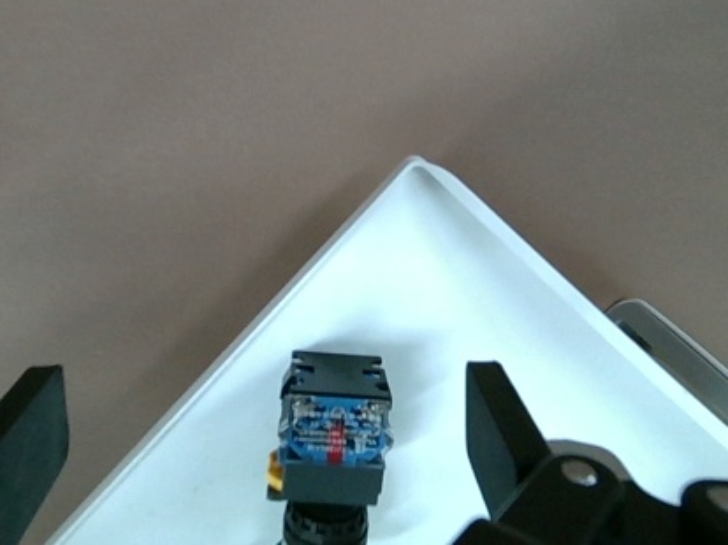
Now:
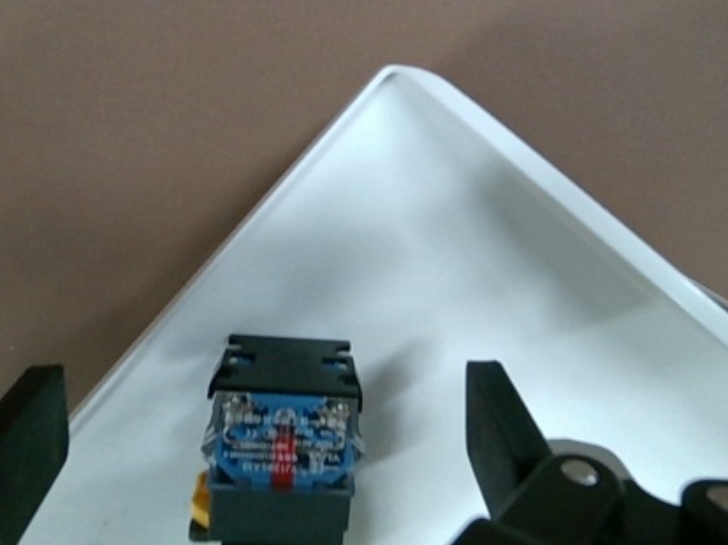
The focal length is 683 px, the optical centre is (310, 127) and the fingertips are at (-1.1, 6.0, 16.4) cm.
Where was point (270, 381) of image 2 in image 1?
[326, 387]
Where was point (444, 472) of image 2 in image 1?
[451, 452]
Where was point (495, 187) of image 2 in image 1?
[489, 246]
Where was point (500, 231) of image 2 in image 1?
[494, 277]
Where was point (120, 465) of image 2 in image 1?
[208, 445]
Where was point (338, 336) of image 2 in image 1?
[373, 353]
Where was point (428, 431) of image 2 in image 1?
[439, 422]
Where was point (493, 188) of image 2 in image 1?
[488, 247]
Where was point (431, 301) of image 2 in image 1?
[445, 326]
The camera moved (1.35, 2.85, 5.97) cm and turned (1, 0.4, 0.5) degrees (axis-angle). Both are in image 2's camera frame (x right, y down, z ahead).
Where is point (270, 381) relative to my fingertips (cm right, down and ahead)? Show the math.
In image 1: (326, 387)
Lens distortion: small
Corrected for the turn = (326, 387) rotated by (-1, -0.4, -0.5) degrees = (324, 401)
Shift in x = 324 - 270 = 54 px
Pixels from centre = 324 - 310 = 14 px
Depth = (focal length · move right - pixels from centre · move ahead) / shift = (683 · 1.35 - 14 · 5.97) / 54 = (922.05 - 83.58) / 54 = 838.47 / 54 = 15.5 cm
Right of the camera = (x - centre x) · depth / focal length = (270 - 310) · 15.5 / 683 = -0.9 cm
Down from the camera = (y - centre y) · depth / focal length = (381 - 127) · 15.5 / 683 = 5.8 cm
Offset = (right, down, depth) - fingertips = (-0.9, 5.8, 15.5) - (-1.1, 6.0, 16.4) = (0.2, -0.2, -0.9) cm
Would closing now pinch that exact spot? yes
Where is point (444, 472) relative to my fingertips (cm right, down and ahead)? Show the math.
In image 1: (451, 452)
Lens distortion: small
Corrected for the turn = (451, 452) rotated by (-1, -0.4, -0.5) degrees = (450, 465)
Shift in y = 465 - 472 = -7 px, too small to triangulate
Depth by eye ≈ 19.5 cm
Right of the camera = (x - centre x) · depth / focal length = (444 - 310) · 19.5 / 683 = 3.8 cm
Down from the camera = (y - centre y) · depth / focal length = (472 - 127) · 19.5 / 683 = 9.8 cm
Offset = (right, down, depth) - fingertips = (3.8, 9.8, 19.5) - (-1.1, 6.0, 16.4) = (4.9, 3.8, 3.1) cm
Would closing now pinch that exact spot? no
